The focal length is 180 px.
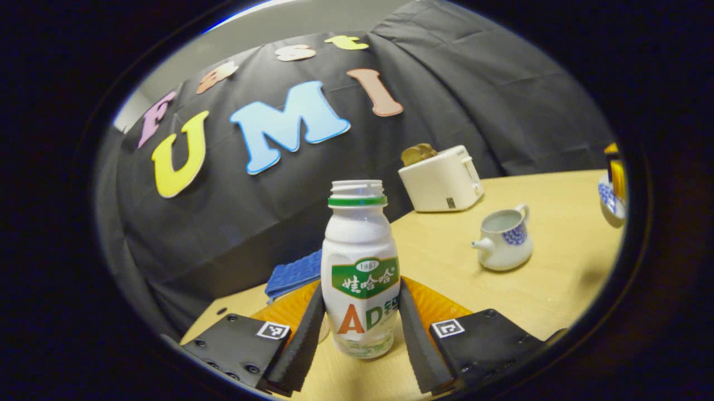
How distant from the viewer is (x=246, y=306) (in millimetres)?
370

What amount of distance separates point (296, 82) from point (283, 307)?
72.6 centimetres

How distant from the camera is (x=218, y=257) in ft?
1.476

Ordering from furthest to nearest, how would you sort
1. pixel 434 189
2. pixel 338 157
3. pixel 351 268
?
pixel 338 157 > pixel 434 189 > pixel 351 268

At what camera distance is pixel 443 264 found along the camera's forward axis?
9.80 inches

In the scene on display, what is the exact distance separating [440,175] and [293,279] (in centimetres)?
47.7

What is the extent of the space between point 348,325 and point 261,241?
1.602 feet

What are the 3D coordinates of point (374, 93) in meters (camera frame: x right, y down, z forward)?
(0.066, -0.471, 0.549)

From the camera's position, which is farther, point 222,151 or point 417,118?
point 417,118

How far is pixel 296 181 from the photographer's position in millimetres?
500

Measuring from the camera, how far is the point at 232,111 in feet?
1.443

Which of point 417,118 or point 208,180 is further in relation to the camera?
point 417,118

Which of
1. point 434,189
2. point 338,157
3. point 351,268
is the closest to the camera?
point 351,268

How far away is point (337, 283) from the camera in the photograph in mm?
96

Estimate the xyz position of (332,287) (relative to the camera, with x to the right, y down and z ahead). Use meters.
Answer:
(-0.015, 0.059, 0.098)

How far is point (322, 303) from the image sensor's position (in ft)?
0.346

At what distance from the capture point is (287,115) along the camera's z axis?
48.2 cm

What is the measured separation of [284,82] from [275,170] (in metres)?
0.399

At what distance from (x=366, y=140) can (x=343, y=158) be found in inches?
4.09

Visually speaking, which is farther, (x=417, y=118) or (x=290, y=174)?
(x=417, y=118)

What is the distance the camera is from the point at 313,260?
484 millimetres

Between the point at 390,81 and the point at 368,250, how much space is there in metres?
0.781

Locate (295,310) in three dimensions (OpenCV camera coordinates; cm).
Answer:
(-3.8, 7.4, 8.6)
